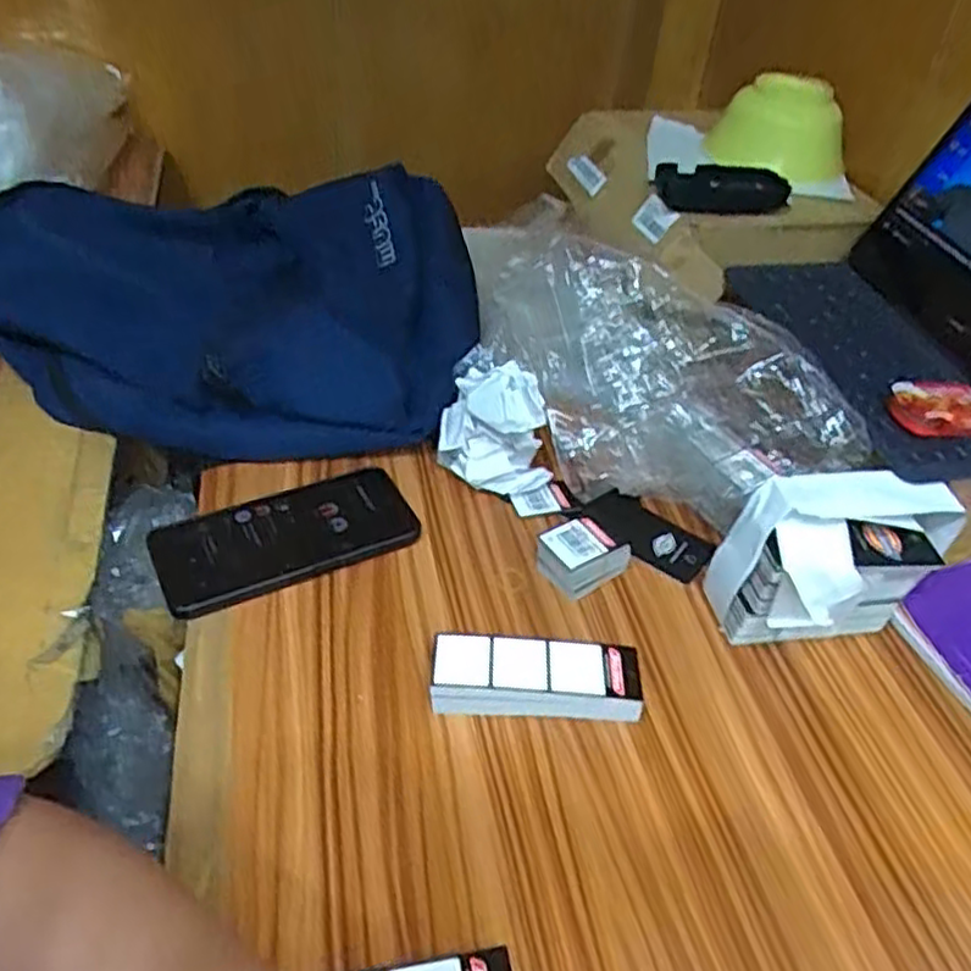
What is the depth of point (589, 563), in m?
0.52
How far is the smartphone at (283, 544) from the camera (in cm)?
54.2
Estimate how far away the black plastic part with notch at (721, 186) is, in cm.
68.3
